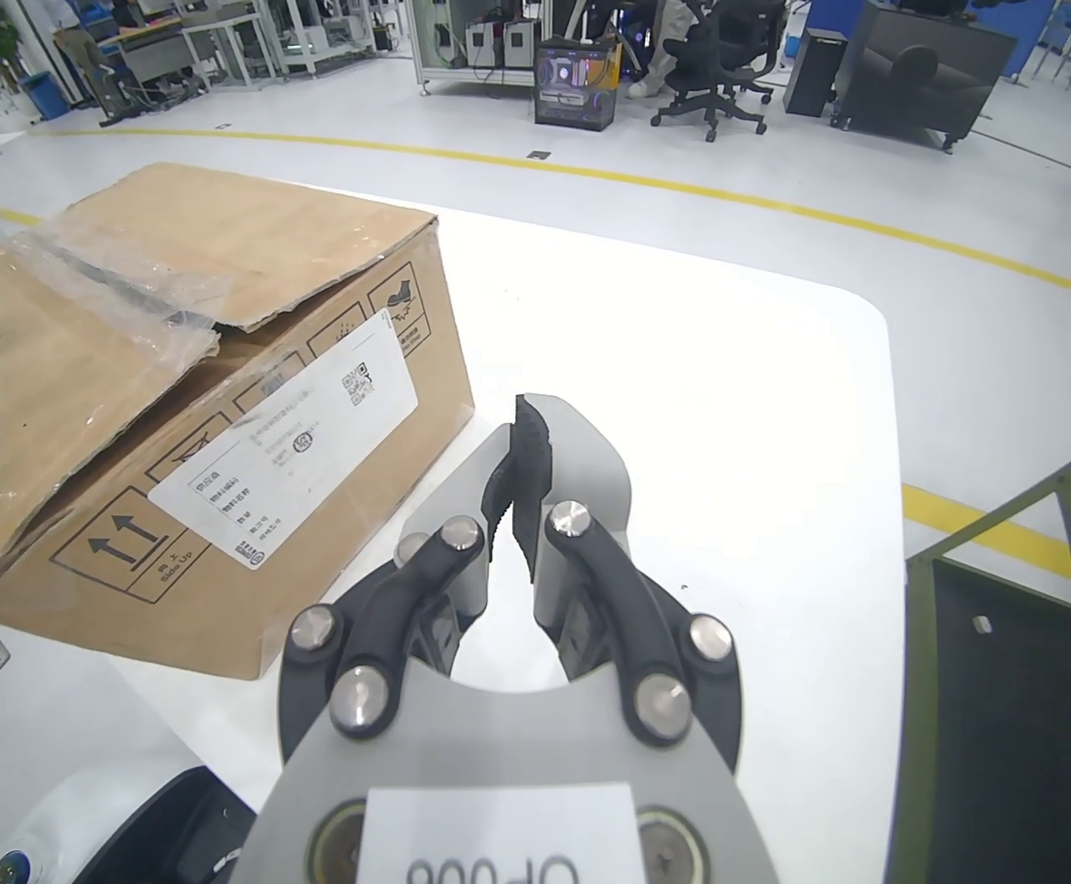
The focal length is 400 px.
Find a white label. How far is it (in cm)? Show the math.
Pixel: (284, 444)
Opposite edges: (198, 534), (405, 363)
Size in the image = √((405 − 198)² + (534 − 363)²) = 268 px
Physical size ≈ 12.7 cm
Distance from the camera = focal length × physical size / size in the image = 400 × 12.7 / 268 = 19.0 cm
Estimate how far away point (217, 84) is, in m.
3.887
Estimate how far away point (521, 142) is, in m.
2.391
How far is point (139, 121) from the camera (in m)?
3.332
